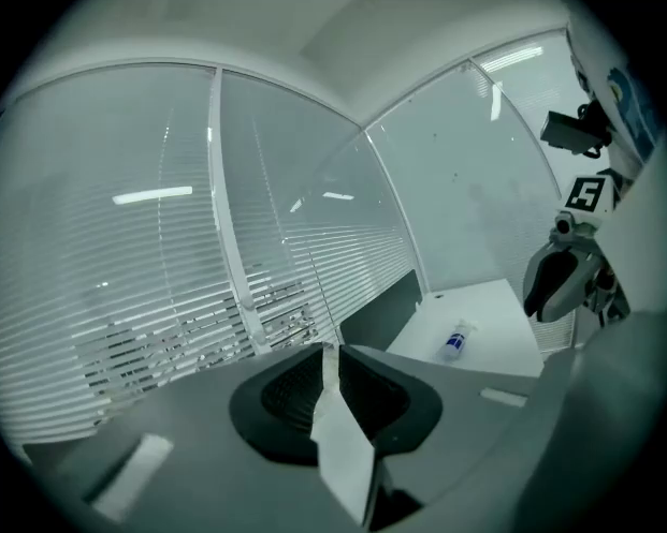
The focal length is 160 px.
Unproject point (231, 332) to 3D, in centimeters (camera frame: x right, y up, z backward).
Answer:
(-24.0, -15.8, -33.0)

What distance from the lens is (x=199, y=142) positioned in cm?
34.5

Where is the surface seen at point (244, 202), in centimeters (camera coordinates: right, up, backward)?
(-26.9, 19.6, -43.6)

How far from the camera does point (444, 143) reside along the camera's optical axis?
0.84m

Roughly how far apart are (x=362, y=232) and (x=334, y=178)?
303 millimetres

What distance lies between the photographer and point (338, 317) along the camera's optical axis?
22.36 inches

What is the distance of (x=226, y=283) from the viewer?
0.35m

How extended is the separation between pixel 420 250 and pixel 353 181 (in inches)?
28.39

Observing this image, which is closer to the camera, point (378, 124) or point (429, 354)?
point (429, 354)

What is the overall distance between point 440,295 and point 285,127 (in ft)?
4.43

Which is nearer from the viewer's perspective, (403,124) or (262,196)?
(262,196)

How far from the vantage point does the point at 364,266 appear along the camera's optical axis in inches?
29.12

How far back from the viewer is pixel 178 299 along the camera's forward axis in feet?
0.89

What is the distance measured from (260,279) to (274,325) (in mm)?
133

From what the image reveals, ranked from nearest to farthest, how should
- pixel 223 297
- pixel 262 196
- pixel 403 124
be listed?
pixel 223 297, pixel 262 196, pixel 403 124

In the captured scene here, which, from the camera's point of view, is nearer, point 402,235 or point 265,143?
point 265,143

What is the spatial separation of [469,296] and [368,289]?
659 millimetres

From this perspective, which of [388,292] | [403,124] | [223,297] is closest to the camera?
[223,297]

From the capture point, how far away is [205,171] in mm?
356

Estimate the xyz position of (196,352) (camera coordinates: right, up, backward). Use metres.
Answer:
(-0.299, -0.189, -0.265)

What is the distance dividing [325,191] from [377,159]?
0.86m

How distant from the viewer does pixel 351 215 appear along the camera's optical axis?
769 millimetres

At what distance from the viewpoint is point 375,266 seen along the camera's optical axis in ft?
2.61
